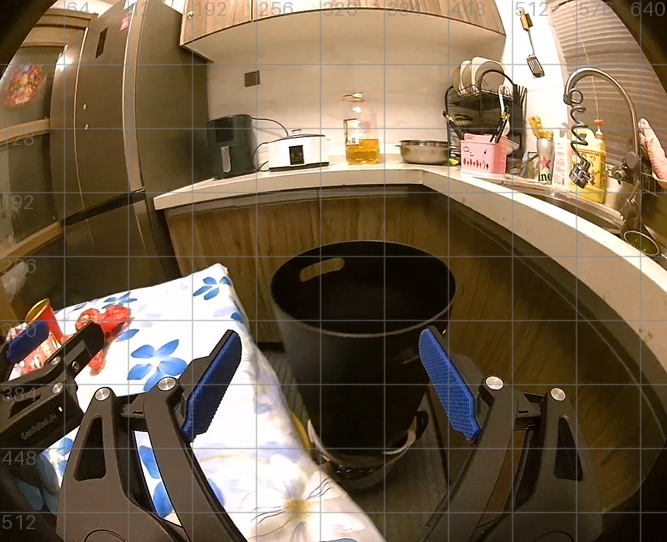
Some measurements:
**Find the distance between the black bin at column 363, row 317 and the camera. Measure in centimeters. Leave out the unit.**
42.9

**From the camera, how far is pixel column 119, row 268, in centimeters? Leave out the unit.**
79.1

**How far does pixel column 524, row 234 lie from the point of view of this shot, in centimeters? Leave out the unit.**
26.6

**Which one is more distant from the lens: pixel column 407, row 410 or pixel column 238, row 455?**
pixel column 407, row 410

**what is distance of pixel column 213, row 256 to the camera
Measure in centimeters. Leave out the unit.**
90.5

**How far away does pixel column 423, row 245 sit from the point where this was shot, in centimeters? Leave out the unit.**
83.2

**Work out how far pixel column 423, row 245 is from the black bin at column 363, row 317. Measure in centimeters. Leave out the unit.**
50.7

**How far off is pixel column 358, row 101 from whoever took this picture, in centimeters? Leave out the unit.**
94.8

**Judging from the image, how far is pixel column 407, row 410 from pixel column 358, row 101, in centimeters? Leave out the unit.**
113.1

